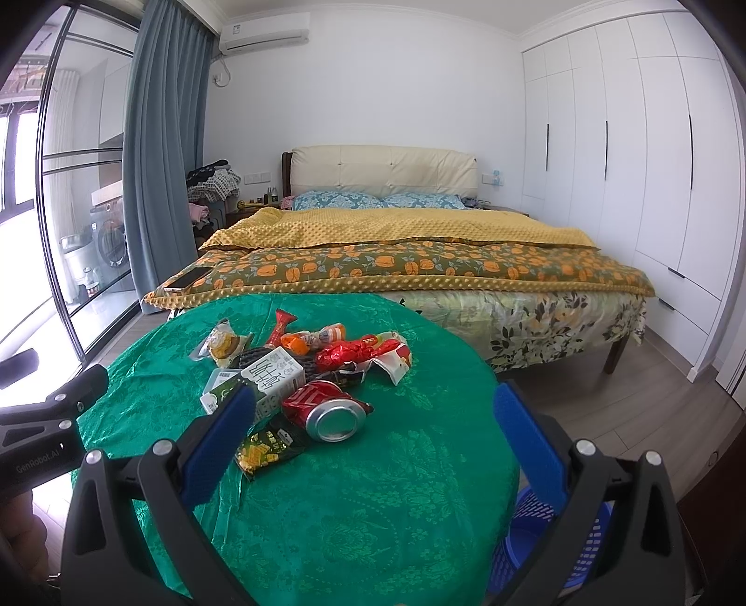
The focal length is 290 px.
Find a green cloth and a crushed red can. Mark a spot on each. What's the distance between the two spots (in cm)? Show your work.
Green cloth: pixel (397, 514), depth ≈ 22.0 cm
Crushed red can: pixel (330, 415), depth ≈ 27.9 cm
Difference in the image plane ≈ 10.9 cm
Depth difference = 27.9 − 22.0 = 5.9 cm
Straight-line distance = √(difference in the image plane² + depth difference²) = √(10.9² + 5.9²) = 12.4 cm
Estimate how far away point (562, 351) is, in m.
0.83
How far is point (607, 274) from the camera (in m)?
0.78
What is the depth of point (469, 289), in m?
0.74
